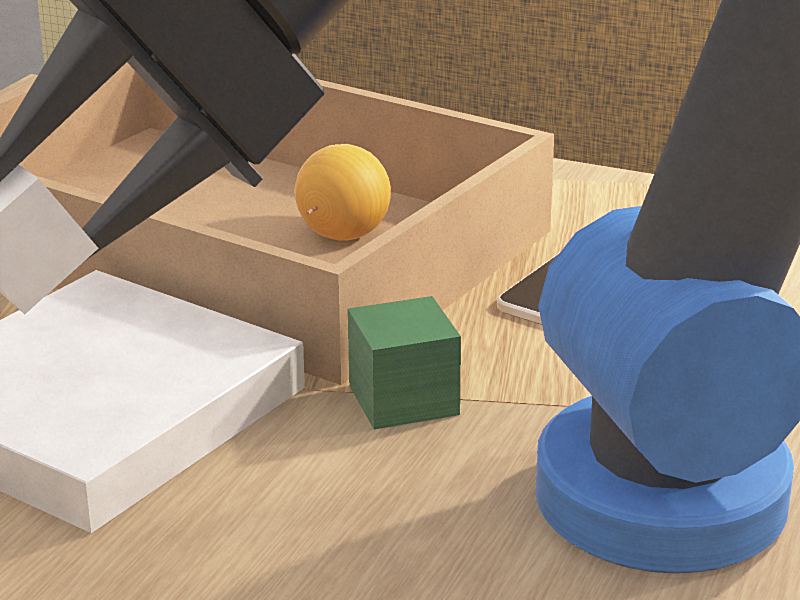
Query: Which is more close to camera, the spot at pixel (274, 310) or the spot at pixel (576, 353)? Return JSON.
Result: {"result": "spot at pixel (576, 353)"}
Query: Which is more close to camera, the block seen at (404, 362) or the spot at pixel (636, 405)? Return JSON.
Result: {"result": "spot at pixel (636, 405)"}
Query: Which is more close to camera, the box seen at (126, 393) or the spot at pixel (467, 86)? Return JSON.
Result: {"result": "box seen at (126, 393)"}
Query: Which is more close to camera, the spot at pixel (546, 370) or the spot at pixel (757, 112)? Return JSON.
Result: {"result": "spot at pixel (757, 112)"}
Query: What's the distance from my viewpoint to the spot at pixel (297, 246)? Measure in m. Return JSON.
Result: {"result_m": 1.184}
Query: How far do you reckon the box seen at (126, 393) is from the spot at pixel (757, 112)? Measure in m. Return JSON.
Result: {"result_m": 0.387}
